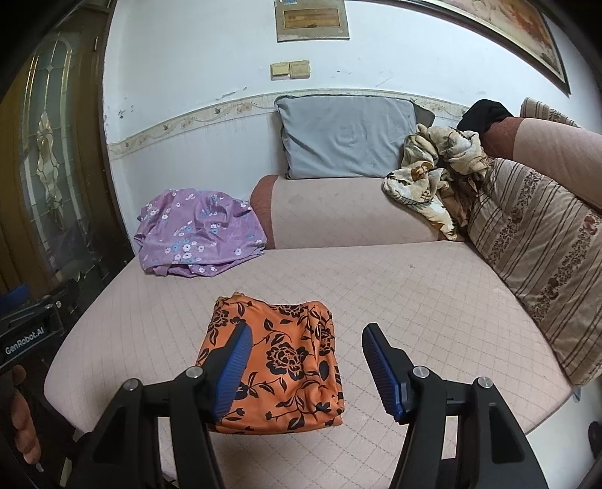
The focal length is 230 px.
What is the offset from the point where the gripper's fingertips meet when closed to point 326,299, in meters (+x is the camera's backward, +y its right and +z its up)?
(-0.411, 0.048, -0.046)

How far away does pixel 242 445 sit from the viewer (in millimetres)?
247

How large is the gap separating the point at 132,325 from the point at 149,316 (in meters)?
0.056

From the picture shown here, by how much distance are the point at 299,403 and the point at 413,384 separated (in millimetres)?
251

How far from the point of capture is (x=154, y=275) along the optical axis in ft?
2.195

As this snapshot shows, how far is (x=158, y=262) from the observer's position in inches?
24.82

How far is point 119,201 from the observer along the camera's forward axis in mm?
957

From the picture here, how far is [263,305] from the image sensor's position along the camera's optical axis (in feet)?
1.457

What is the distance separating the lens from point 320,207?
78.2 cm

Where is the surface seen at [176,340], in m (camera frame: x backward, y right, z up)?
(-0.429, -0.280, -0.164)

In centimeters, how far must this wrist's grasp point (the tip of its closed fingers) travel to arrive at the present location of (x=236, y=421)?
23.1

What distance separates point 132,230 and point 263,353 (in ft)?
4.082

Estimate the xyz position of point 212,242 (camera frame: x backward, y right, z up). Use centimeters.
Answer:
(-70.1, -29.8, 7.0)

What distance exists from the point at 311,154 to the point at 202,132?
0.544 m

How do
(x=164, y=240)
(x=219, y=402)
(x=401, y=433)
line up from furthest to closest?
(x=164, y=240)
(x=401, y=433)
(x=219, y=402)

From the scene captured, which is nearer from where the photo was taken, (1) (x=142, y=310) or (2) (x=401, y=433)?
(2) (x=401, y=433)

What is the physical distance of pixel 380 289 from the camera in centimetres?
56.3

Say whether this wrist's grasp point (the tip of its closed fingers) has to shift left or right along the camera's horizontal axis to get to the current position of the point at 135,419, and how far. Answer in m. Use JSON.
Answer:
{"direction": "left", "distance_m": 0.056}

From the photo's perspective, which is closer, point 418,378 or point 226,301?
point 418,378

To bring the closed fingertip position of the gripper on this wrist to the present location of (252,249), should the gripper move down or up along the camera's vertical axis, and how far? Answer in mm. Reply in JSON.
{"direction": "up", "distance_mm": 88}

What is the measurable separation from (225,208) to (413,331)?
0.678 meters

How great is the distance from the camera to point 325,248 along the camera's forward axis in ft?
2.572

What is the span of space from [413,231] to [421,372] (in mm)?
804

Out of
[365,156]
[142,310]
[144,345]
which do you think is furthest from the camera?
[365,156]

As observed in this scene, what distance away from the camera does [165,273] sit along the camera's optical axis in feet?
2.147

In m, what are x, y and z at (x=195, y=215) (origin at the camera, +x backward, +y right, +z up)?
(-0.776, -0.409, 0.181)
